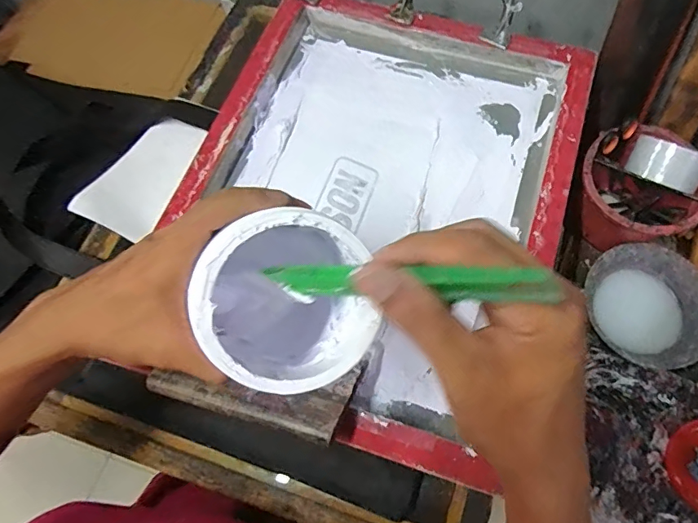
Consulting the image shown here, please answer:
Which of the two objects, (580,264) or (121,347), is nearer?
(121,347)

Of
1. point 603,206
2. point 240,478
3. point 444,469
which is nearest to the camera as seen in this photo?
point 444,469

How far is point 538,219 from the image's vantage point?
46.1 cm

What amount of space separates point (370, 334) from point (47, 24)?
988 mm

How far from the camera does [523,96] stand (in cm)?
55.0

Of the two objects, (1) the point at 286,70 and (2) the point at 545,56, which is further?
(1) the point at 286,70

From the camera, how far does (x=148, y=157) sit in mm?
592

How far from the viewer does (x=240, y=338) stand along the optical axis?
33.1 centimetres

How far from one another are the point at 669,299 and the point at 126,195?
689 millimetres

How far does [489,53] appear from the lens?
0.56 metres

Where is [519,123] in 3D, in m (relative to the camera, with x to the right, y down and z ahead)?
(0.209, -0.168, 0.536)

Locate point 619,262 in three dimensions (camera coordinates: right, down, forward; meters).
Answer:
(0.358, 0.001, 0.572)

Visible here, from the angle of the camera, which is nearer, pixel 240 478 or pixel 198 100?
pixel 240 478

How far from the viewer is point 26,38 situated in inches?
36.30

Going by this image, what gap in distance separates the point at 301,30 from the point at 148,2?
17.69 inches

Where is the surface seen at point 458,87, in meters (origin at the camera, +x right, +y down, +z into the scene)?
(0.141, -0.221, 0.568)

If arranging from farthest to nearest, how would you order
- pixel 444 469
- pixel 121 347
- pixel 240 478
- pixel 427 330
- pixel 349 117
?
pixel 349 117
pixel 240 478
pixel 444 469
pixel 121 347
pixel 427 330

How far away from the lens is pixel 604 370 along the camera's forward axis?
56.8cm

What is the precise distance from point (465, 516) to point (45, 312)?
368 mm

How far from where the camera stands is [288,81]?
60.6 centimetres

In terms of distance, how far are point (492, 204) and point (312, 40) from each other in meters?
0.33

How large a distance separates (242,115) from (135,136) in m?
0.15

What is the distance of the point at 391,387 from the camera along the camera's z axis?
1.489ft
